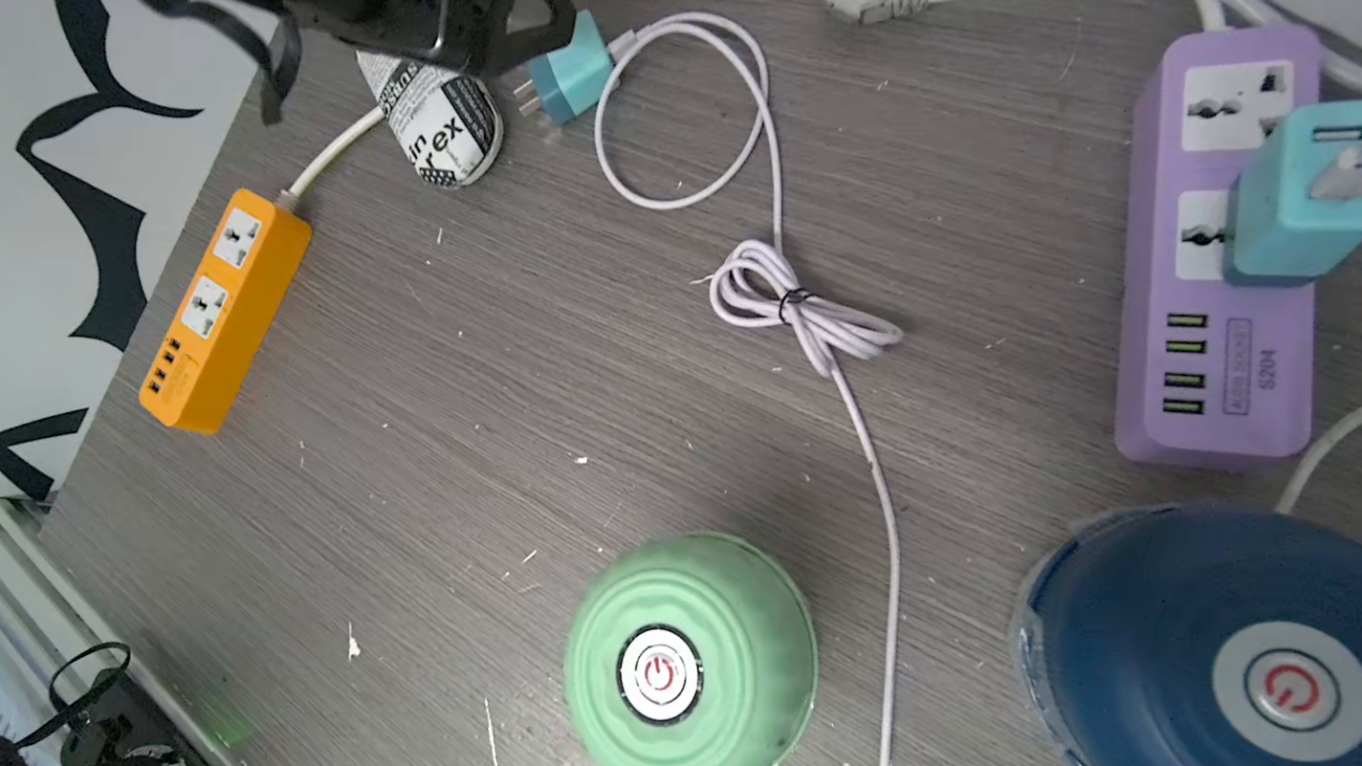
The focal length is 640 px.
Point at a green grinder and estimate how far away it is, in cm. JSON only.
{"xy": [690, 655], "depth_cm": 20.4}
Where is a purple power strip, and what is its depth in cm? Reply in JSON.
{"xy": [1212, 339], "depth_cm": 23.7}
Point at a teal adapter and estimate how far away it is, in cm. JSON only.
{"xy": [1295, 236], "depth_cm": 20.2}
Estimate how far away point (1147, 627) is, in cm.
16.7
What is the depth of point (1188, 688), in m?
0.159
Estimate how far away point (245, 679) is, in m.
0.417
